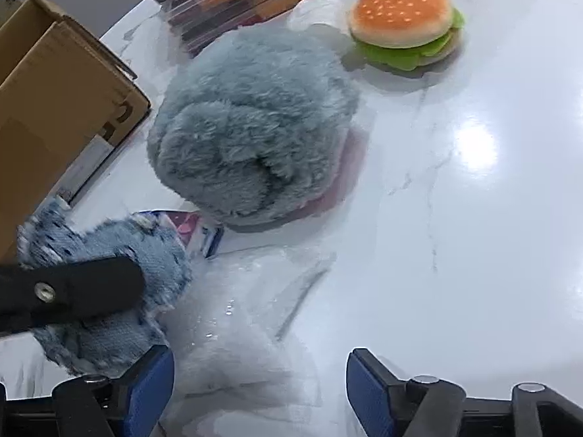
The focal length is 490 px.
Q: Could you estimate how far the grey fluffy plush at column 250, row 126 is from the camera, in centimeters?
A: Depth: 17.8 cm.
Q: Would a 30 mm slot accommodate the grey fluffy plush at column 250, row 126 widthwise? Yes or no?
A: No
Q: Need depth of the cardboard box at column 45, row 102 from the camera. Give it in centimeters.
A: It's 28.9 cm away.
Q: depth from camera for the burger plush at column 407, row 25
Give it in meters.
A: Looks like 0.207 m.
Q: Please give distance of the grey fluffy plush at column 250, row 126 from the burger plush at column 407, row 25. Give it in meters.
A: About 0.098 m.
